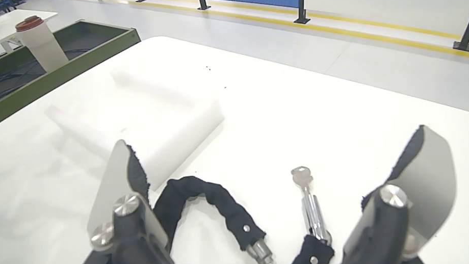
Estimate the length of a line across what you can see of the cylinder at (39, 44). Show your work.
True size ≈ 7.4 cm
Endpoints: (30, 51), (53, 36)
Apparent size = √((53 − 30)² + (51 − 36)²) = 27 px
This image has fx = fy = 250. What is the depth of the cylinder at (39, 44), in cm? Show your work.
Distance = focal length × true size ÷ apparent size = 250 × 7.4 ÷ 27 = 68.5 cm
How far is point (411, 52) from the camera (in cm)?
199.7
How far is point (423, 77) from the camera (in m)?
1.743
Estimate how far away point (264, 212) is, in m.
0.283
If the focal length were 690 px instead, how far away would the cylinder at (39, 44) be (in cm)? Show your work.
Distance = focal length × true size ÷ apparent size = 690 × 7.4 ÷ 27 = 189.1 cm
